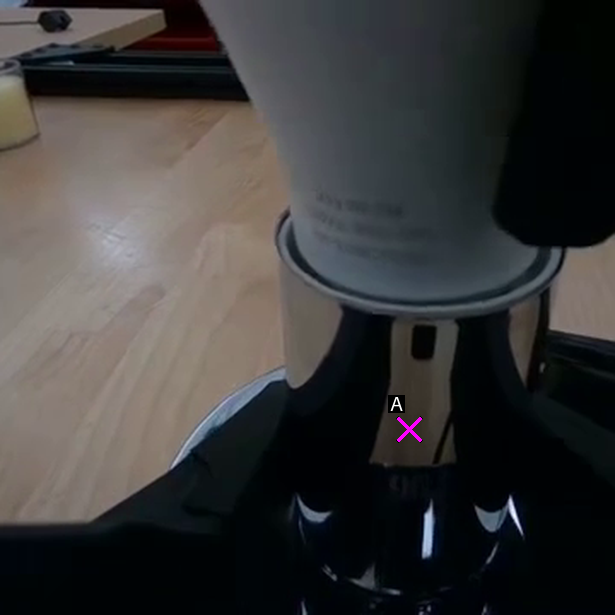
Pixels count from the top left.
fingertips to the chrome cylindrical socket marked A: 3.3 cm
